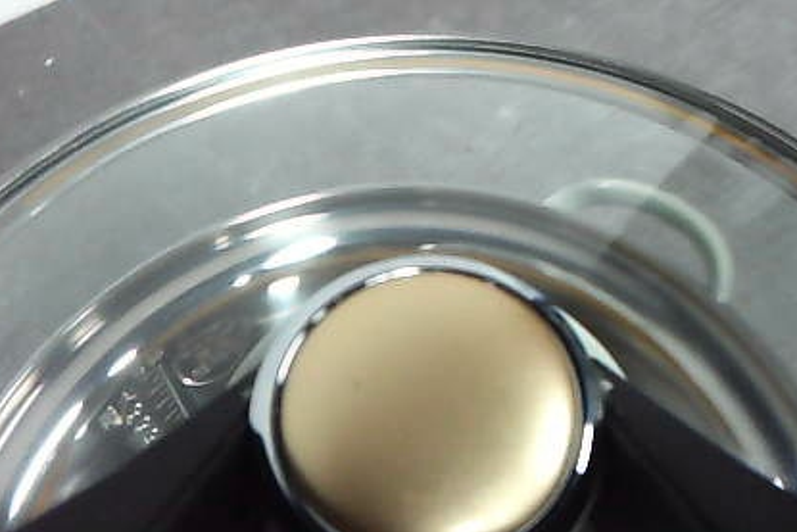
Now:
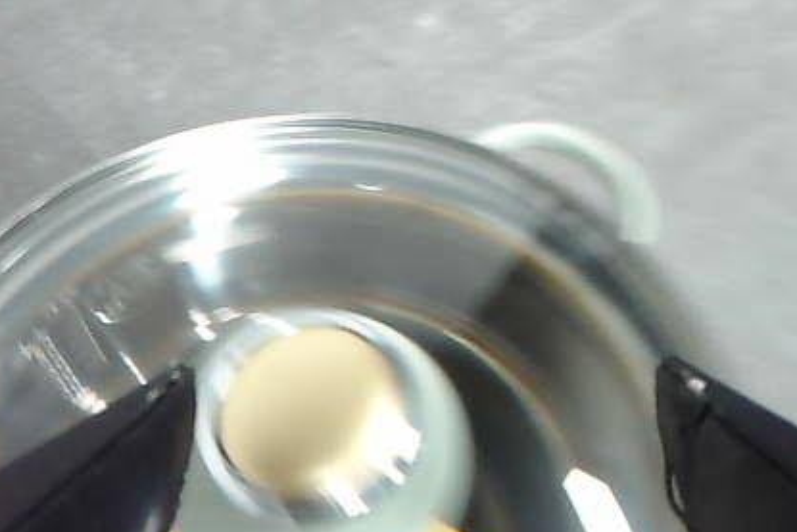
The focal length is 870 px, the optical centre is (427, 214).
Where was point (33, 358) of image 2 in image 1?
[122, 419]
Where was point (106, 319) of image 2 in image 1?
[192, 382]
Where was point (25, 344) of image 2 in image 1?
[115, 406]
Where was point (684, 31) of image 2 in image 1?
[771, 101]
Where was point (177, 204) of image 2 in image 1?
[261, 266]
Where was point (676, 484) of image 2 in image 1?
on the gripper
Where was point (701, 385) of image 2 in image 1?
on the gripper
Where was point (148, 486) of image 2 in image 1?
on the gripper
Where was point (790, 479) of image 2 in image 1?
on the gripper
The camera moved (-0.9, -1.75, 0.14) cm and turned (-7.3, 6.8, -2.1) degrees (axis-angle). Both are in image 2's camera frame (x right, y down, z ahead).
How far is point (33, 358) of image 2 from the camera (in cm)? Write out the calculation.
Match in image 1: (122, 419)
Lens distortion: small
With the camera's turn undone = (122, 419) rotated by (7.3, -6.8, 2.1) degrees = (3, 299)
Shift in y = 299 - 358 = -59 px
Pixels from centre = 299 - 214 = 85 px
Depth = (focal length * move down - pixels from centre * move ahead) / shift = (870 * (-1.75) - 85 * 0.14) / (-59) = (-1522.5 - 11.9) / (-59) = -1534.4 / (-59) = 26.0 cm
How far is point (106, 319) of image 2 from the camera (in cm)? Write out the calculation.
Match in image 1: (192, 382)
Lens distortion: small
With the camera's turn undone = (192, 382) rotated by (7.3, -6.8, 2.1) degrees = (77, 263)
Shift in y = 263 - 319 = -56 px
Pixels from centre = 263 - 214 = 49 px
Depth = (focal length * move down - pixels from centre * move ahead) / shift = (870 * (-1.75) - 49 * 0.14) / (-56) = (-1522.5 - 6.86) / (-56) = -1529.36 / (-56) = 27.3 cm
